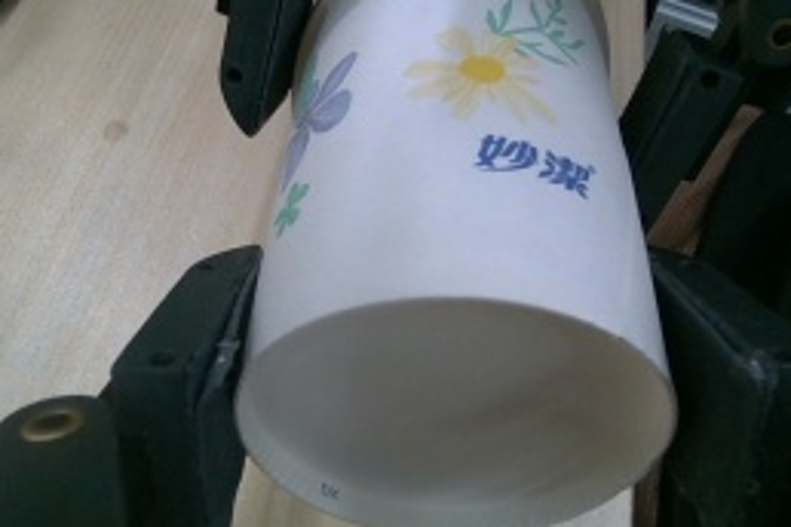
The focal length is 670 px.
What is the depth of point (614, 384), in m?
0.068
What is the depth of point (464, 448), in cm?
7.7
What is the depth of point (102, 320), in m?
0.153
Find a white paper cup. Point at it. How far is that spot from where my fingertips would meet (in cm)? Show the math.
Where the fingertips would meet: at (437, 295), depth ~ 11.4 cm
White paper cup: at (455, 399), depth ~ 7.1 cm
Forward = object depth - fingertip depth = 7.1 - 11.4 = -4.3 cm
Right of the fingertips ~ -0.2 cm
Down from the fingertips ~ 0.8 cm
Distance = sqrt(forward**2 + right**2 + down**2) = sqrt((-4.3)**2 + (-0.2)**2 + 0.8**2) = 4.4 cm
